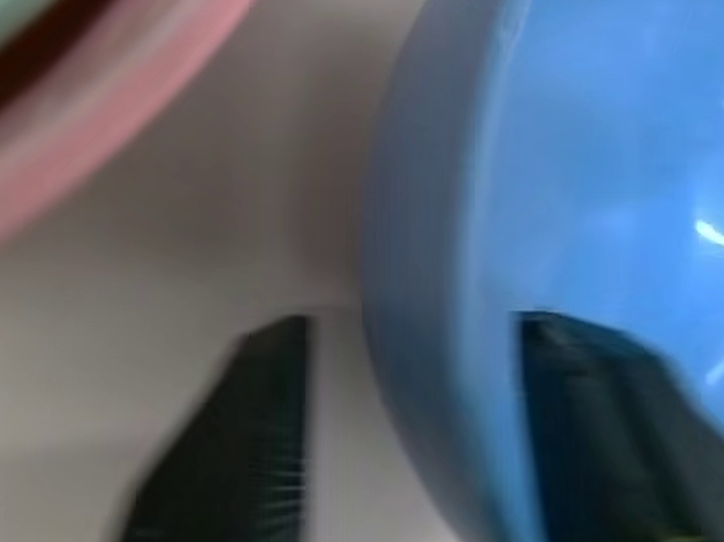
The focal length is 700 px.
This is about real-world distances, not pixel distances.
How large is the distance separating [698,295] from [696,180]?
2.6cm

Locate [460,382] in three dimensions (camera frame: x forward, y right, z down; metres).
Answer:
(0.074, 0.010, 0.012)

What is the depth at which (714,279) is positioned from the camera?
0.513ft

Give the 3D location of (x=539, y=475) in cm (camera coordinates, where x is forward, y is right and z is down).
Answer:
(8.3, 2.1, 2.4)

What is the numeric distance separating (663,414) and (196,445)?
0.153ft

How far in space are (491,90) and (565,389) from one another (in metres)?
0.033

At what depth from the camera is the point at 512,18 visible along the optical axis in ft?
0.210

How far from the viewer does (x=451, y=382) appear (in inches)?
2.93

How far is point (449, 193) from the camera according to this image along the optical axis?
0.224 feet

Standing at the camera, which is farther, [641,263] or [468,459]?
[641,263]

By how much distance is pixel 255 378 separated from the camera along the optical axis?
7.7 centimetres

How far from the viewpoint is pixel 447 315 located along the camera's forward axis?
2.83 inches

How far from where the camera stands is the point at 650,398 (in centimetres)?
7.1

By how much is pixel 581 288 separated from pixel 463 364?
8.4cm

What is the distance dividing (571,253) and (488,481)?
0.262 ft

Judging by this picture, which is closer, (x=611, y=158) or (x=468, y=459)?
(x=468, y=459)

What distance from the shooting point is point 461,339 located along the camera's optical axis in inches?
2.83

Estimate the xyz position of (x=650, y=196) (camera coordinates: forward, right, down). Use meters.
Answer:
(0.151, 0.063, -0.016)

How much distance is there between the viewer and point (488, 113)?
6.4cm

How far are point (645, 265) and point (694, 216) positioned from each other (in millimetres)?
17
